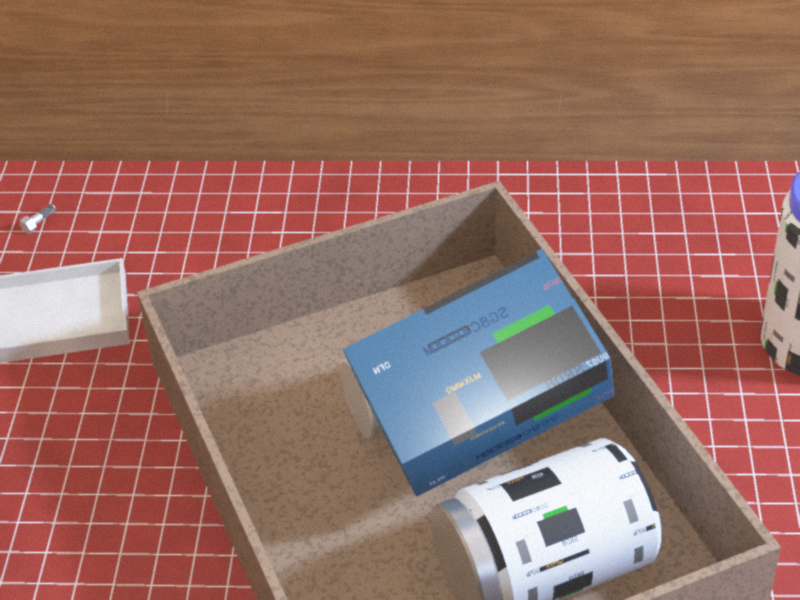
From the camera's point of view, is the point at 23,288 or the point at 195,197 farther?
the point at 195,197

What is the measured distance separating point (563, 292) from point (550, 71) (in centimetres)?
43.7

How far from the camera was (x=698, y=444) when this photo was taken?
3.354ft

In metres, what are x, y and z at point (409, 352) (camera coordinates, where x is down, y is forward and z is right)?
(0.035, 1.024, 0.006)

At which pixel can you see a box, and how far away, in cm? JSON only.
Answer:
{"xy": [481, 371], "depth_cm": 100.9}

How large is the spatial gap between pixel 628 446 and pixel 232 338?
0.321m

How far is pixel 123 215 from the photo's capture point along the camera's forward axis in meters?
1.333

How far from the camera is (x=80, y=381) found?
119.0cm

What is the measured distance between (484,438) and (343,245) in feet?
0.813

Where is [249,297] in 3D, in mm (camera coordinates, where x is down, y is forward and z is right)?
(-2, 1192, -116)

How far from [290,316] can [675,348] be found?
0.992ft

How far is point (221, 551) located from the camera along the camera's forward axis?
3.499ft

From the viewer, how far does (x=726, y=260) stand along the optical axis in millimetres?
1262

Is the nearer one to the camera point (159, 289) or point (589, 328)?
point (589, 328)

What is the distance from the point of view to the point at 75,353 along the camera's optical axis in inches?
47.74

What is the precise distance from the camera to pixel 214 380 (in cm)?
118.1

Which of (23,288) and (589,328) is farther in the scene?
(23,288)

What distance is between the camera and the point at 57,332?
122.6 centimetres
